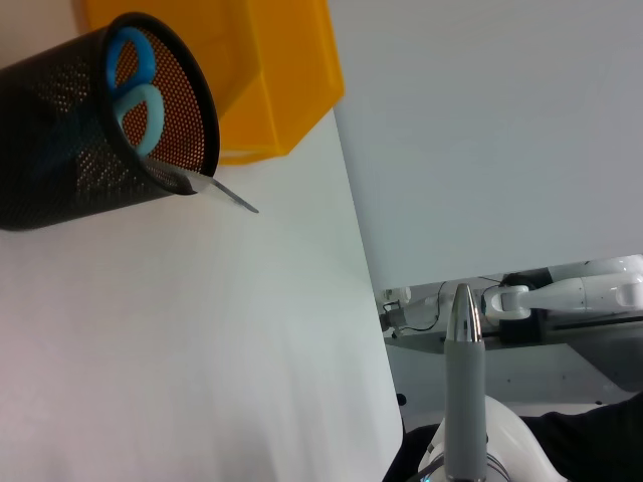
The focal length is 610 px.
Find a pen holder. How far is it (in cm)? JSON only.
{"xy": [70, 163], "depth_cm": 26.7}
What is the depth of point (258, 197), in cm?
55.8
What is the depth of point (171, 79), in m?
0.311
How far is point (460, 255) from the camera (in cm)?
77.5
